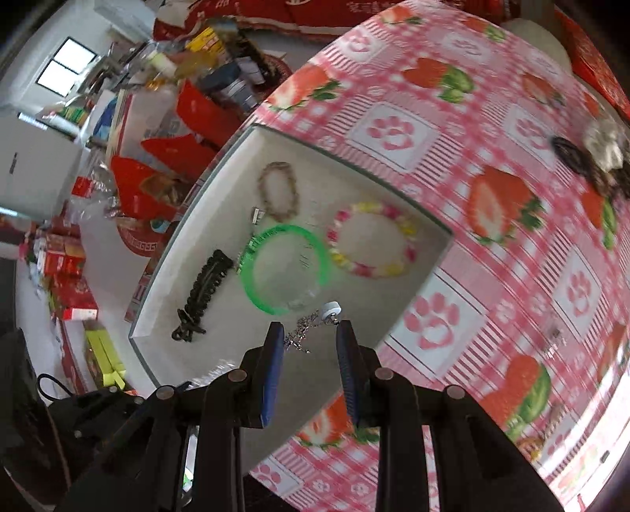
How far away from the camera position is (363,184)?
7.19 inches

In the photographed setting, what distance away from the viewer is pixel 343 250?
0.20 metres

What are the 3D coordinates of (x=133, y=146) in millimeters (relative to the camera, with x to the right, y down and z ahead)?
(-484, -336, 472)

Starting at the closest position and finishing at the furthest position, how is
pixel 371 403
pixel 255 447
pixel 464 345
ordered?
pixel 371 403, pixel 464 345, pixel 255 447

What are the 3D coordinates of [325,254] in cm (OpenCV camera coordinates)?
(1.3, -1.2, 19.9)

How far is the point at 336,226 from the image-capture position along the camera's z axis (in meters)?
0.20

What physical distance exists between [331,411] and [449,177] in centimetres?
23.4

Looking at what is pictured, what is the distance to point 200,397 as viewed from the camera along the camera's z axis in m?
0.07

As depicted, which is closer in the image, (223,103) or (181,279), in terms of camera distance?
(181,279)

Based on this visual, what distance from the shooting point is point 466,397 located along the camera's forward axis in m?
0.06

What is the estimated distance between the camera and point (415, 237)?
17.8 cm

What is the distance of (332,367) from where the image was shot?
0.19 metres

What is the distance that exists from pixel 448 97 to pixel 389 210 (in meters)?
0.17

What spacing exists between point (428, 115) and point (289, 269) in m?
0.21

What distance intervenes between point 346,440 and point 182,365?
19.5 centimetres

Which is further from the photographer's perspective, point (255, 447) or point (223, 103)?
point (223, 103)

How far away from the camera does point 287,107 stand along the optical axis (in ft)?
0.77
